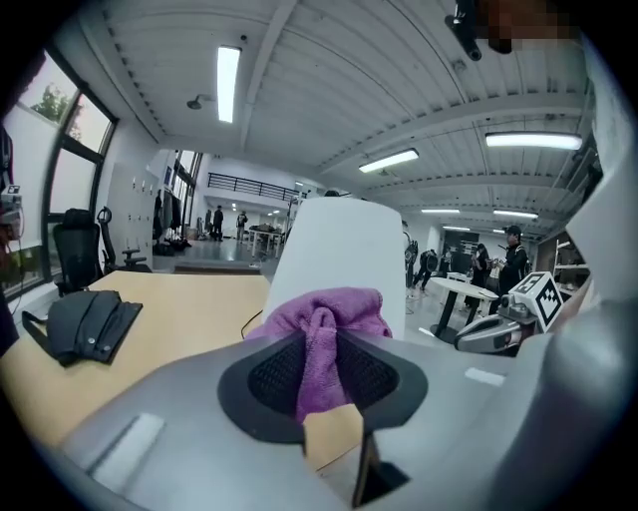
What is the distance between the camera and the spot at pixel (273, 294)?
About 0.18 m from the camera.
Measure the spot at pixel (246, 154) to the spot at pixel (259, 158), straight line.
About 0.31 m, straight-line.
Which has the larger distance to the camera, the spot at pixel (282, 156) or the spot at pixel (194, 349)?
I'd go with the spot at pixel (282, 156).
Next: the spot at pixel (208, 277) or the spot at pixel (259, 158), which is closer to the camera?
The spot at pixel (208, 277) is nearer the lens.
